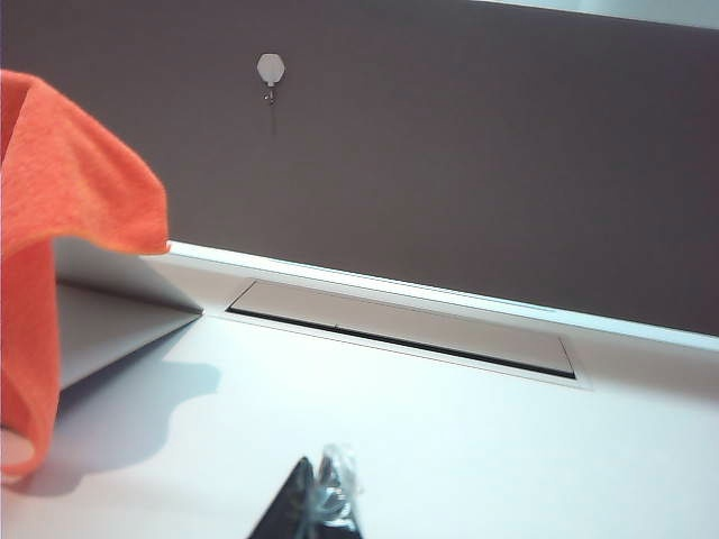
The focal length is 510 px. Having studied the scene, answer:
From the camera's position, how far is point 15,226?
0.245m

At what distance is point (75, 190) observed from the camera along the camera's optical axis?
274mm

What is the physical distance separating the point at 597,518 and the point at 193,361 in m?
0.338

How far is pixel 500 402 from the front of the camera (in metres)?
0.459

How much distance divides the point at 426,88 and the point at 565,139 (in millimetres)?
162

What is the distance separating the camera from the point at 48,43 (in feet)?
1.985

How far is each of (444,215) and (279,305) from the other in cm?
22.1

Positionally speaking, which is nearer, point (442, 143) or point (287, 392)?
point (287, 392)

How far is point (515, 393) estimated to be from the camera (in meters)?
0.476

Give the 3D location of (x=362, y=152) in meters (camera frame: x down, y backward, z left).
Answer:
(-0.135, -0.595, 0.004)

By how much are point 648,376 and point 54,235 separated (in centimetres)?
55.2

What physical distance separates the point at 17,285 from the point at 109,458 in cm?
13.3

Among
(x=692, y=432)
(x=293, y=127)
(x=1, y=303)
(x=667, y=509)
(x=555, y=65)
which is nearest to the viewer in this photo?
(x=1, y=303)

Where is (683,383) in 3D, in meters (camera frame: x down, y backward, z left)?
(0.122, -0.539, -0.333)

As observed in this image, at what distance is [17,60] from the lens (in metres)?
0.617

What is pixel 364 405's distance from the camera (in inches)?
16.74

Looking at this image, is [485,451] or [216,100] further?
[216,100]

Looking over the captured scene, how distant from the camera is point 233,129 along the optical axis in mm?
609

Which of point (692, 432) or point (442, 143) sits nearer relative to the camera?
point (692, 432)

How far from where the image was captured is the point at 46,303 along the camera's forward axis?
282 mm

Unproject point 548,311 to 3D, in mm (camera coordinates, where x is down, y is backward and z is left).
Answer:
(54, -629, -224)

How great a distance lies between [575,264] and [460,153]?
0.190m

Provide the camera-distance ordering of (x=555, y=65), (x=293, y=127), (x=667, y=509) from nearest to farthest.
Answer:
(x=667, y=509) < (x=555, y=65) < (x=293, y=127)
